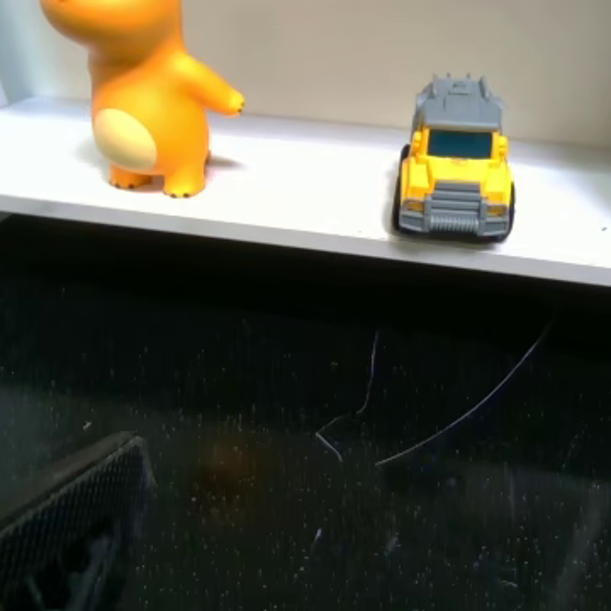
Question: Loading items starting from the right side of the image, is the yellow truck loaded before or after the orange toy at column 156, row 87?
Answer: before

Question: If this photo were rotated 90 degrees clockwise, would the orange toy end up above or below the yellow truck?
Answer: above

Question: Scanning this photo from bottom to top, which do you reach first, the yellow truck or the orange toy?
Answer: the yellow truck

Question: If this photo were turned upside down, which would then appear lower in it: the orange toy or the yellow truck?
Answer: the orange toy

